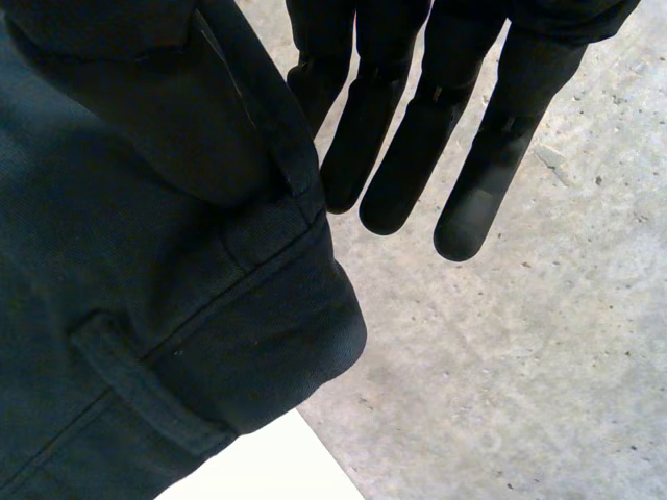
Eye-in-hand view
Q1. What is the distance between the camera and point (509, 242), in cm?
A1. 60.5

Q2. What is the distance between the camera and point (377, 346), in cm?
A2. 66.6

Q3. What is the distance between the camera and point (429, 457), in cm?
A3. 64.7

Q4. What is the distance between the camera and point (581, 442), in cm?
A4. 58.5

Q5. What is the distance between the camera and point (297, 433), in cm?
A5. 65.9

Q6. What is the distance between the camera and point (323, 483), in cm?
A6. 62.3

